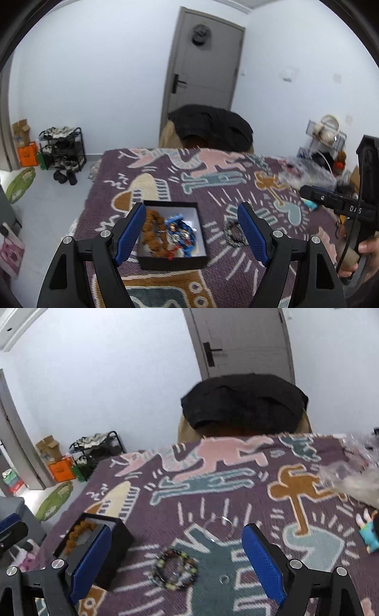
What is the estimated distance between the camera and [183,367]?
4.872ft

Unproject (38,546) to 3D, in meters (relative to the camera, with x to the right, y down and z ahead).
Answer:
(-1.209, 0.658, 0.971)

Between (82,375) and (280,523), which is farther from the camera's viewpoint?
(82,375)

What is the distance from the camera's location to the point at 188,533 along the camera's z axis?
0.954ft

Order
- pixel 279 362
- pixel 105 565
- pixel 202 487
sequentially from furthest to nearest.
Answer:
pixel 279 362, pixel 202 487, pixel 105 565

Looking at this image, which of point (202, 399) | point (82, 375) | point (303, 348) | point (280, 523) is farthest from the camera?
point (82, 375)

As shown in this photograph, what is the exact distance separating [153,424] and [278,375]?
4.346 feet

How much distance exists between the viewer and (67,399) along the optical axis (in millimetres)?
1692

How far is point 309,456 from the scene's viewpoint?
0.388m

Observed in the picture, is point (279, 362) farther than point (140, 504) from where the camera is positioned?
Yes

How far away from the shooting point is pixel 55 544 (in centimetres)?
30.3

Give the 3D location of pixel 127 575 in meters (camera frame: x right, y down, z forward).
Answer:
(-0.097, 0.179, 0.237)

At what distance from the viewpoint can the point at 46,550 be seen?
283 mm

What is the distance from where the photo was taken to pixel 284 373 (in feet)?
4.539

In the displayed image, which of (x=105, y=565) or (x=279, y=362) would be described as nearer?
(x=105, y=565)

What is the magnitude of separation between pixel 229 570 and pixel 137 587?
0.138m

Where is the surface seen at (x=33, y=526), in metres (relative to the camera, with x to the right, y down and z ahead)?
(-1.314, 0.521, 1.049)

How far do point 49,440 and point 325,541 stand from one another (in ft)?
9.245

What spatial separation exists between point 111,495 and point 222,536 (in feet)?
0.996

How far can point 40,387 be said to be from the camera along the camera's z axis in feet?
5.209

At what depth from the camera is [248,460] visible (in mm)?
437

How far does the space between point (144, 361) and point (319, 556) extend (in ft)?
5.814

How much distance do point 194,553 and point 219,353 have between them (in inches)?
62.28
